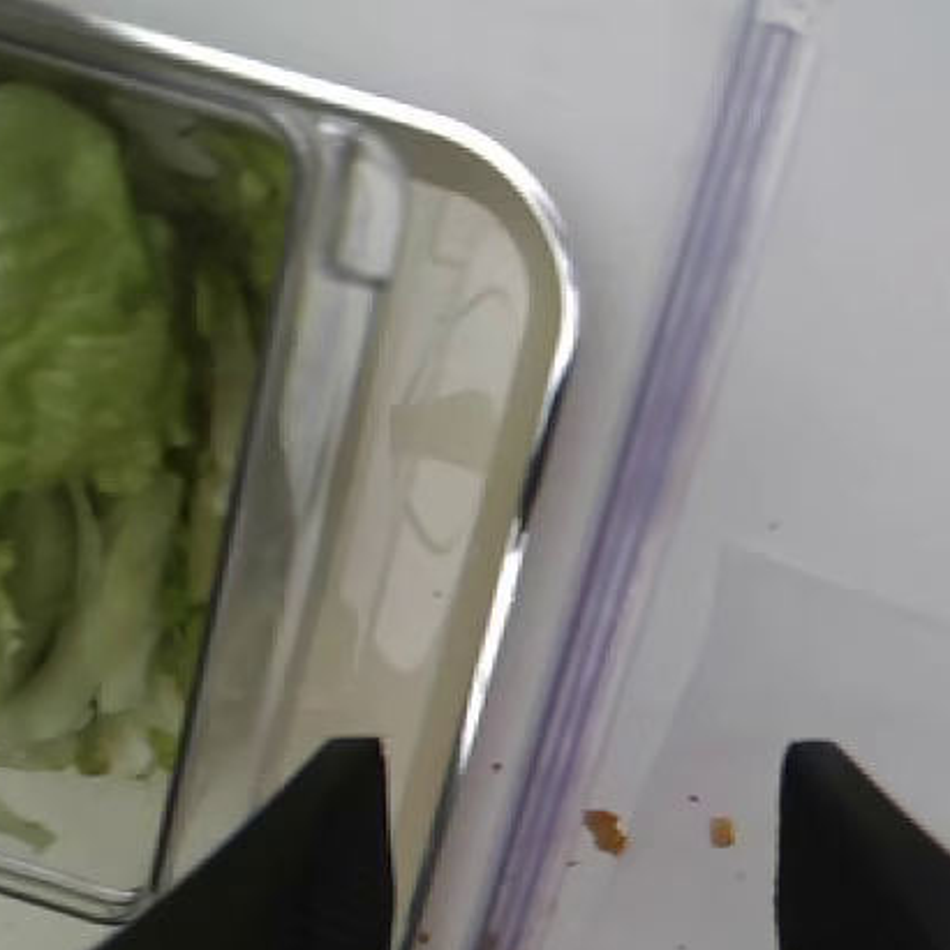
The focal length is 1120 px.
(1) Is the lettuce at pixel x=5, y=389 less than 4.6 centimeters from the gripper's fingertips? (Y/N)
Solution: N
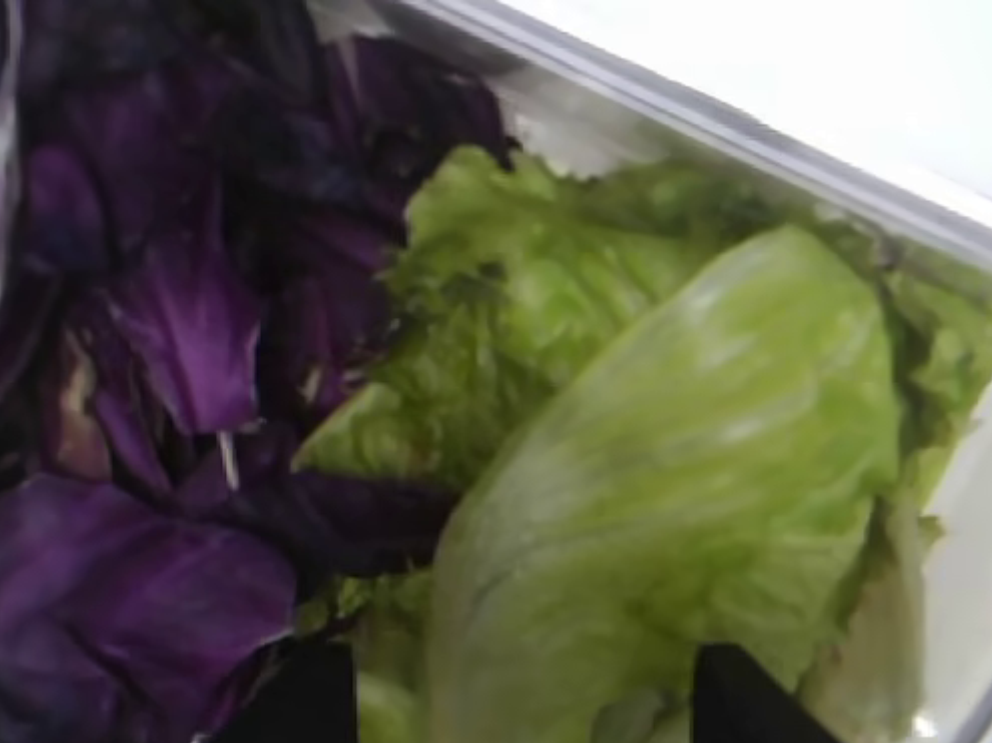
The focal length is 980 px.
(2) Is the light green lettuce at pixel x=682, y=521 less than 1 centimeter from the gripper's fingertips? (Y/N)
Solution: N
